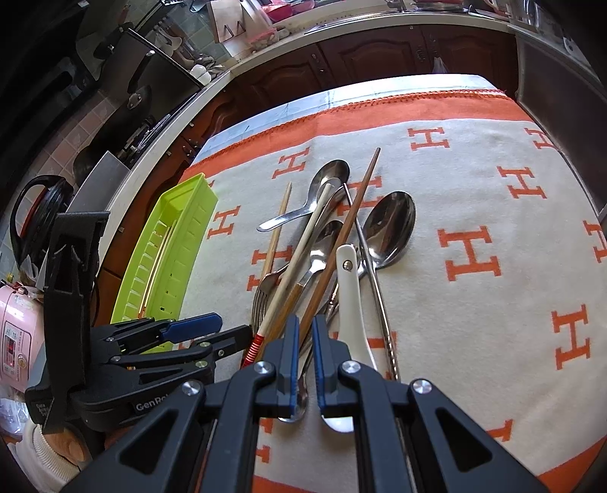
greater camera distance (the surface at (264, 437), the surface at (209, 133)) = surface at (209, 133)
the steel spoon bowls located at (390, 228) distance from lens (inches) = 6.4
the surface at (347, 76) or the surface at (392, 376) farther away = surface at (347, 76)
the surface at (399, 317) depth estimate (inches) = 5.9
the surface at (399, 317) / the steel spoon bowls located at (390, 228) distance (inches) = 2.6
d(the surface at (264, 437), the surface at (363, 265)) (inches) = 6.2
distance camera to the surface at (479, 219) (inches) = 5.9
